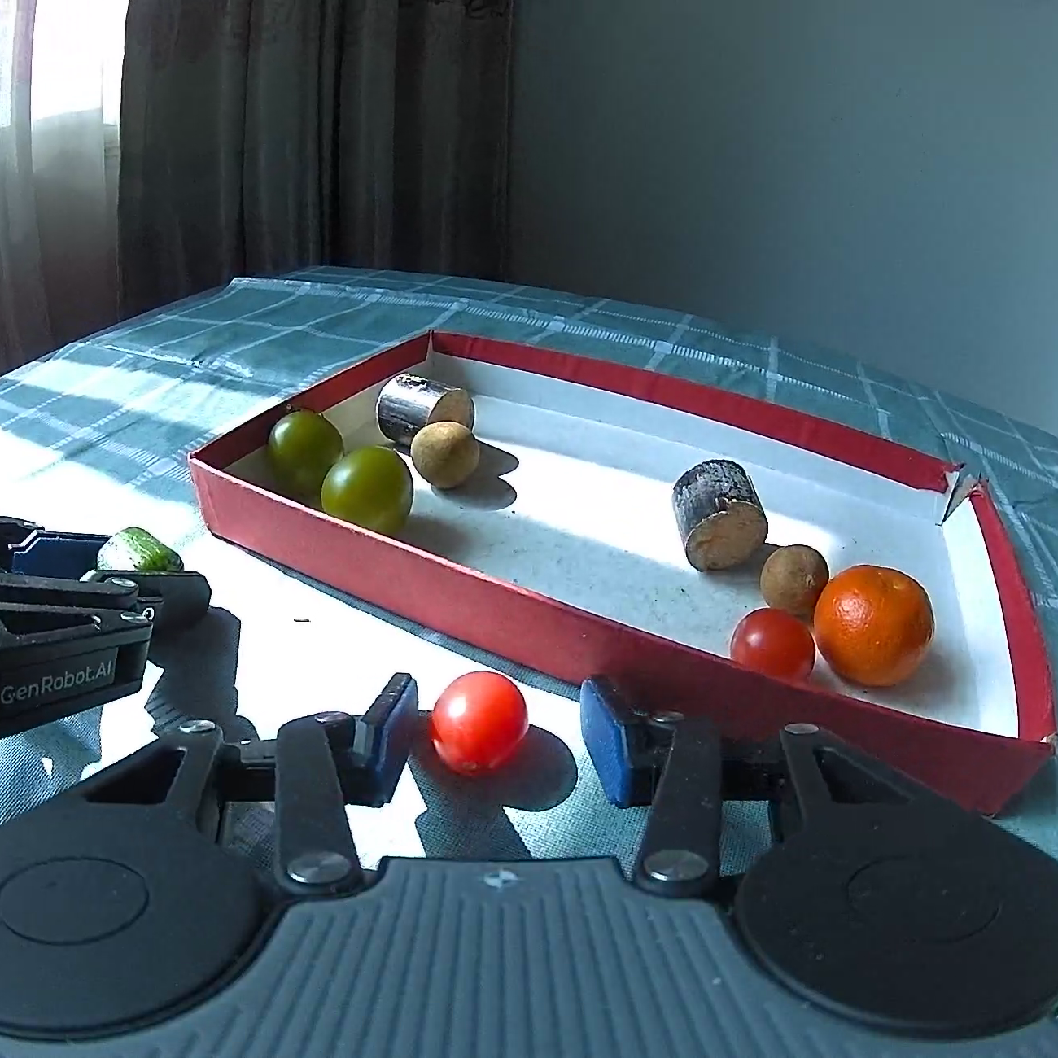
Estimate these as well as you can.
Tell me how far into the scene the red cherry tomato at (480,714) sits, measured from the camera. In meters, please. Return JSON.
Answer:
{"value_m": 0.146}
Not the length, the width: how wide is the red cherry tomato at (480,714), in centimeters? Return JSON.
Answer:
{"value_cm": 2.4}
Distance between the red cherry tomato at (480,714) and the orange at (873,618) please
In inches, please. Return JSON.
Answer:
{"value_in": 5.0}
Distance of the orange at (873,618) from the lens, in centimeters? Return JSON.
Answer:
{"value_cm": 16.6}
